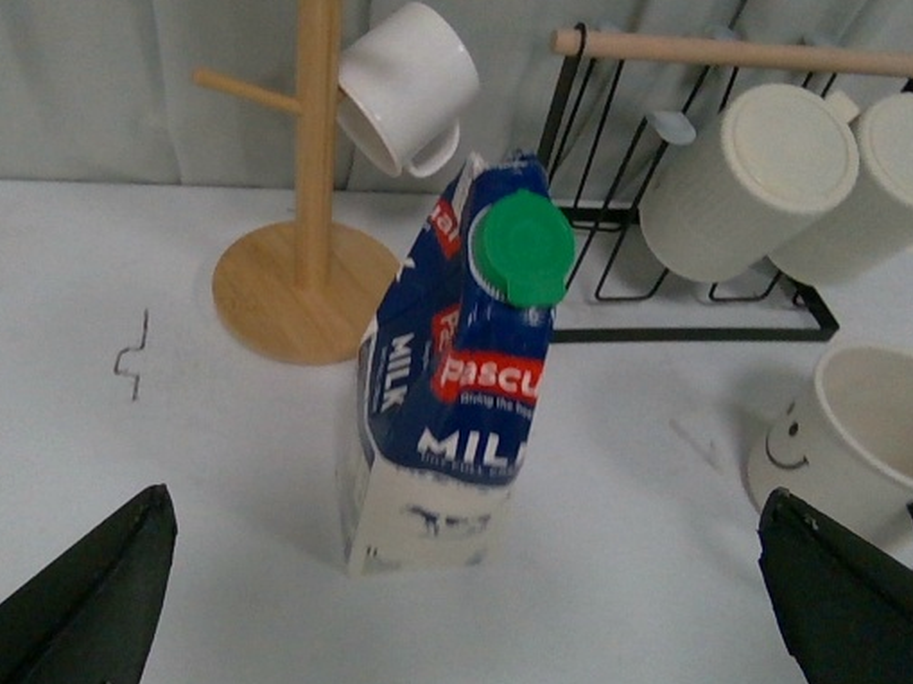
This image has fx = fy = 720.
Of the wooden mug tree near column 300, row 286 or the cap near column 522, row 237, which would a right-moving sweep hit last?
the cap

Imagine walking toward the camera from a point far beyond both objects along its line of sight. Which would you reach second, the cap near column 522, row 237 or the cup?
the cap

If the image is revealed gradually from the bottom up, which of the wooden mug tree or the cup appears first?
the wooden mug tree

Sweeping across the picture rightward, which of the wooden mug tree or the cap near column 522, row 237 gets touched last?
the cap

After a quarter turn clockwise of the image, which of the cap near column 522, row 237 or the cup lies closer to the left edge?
the cap

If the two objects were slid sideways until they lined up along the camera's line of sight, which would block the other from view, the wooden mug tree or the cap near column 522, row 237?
the cap

